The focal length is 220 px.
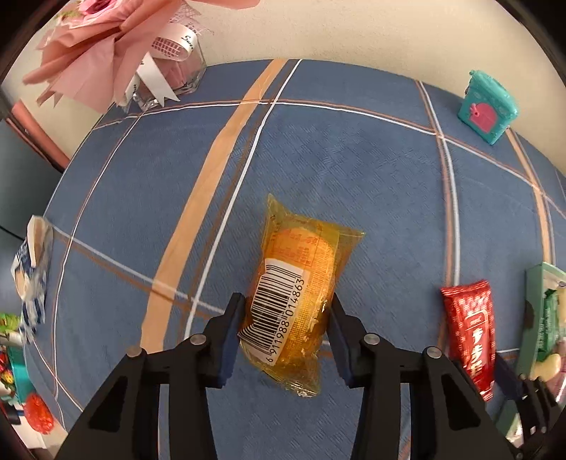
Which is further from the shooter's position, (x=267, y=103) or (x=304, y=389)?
(x=267, y=103)

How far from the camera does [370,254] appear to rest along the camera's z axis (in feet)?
0.49

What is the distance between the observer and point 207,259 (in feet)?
0.53

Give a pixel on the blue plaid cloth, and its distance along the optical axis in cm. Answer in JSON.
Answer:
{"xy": [318, 159], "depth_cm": 18.1}

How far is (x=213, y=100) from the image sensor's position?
0.24 m

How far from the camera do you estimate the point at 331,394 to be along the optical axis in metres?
0.12

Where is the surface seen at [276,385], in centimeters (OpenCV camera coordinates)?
(-0.4, 9.8, 12.7)

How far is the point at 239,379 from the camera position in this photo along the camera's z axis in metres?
0.13

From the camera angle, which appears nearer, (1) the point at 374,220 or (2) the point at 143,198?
(1) the point at 374,220

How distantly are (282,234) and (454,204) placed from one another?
169 millimetres

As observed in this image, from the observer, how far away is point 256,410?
12.0 centimetres

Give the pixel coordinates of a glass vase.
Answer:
(177, 71)

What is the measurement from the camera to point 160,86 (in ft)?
0.66

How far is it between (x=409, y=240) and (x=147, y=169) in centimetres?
27.7

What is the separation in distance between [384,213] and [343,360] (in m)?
0.13

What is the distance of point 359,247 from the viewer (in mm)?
153

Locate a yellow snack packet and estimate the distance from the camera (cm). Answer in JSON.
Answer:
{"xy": [297, 294], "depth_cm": 9.6}

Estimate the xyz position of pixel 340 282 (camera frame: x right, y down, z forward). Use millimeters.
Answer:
(41, 27, 147)

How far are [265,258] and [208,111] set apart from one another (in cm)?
23.1

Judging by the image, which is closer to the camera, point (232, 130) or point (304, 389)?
point (304, 389)
